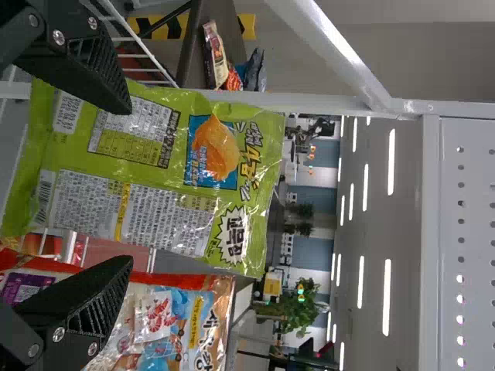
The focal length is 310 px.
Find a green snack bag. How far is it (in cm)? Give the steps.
Position in the image: (178, 175)
Opposite edges: (43, 154), (271, 191)
Size in the image = sqrt((271 - 43)^2 + (191 - 154)^2) = 231 px
True size ≈ 19.1 cm
Distance = focal length * true size / size in the image = 310 * 19.1 / 231 = 25.6 cm
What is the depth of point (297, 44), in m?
1.787
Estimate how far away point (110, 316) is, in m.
0.133
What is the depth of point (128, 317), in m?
0.228
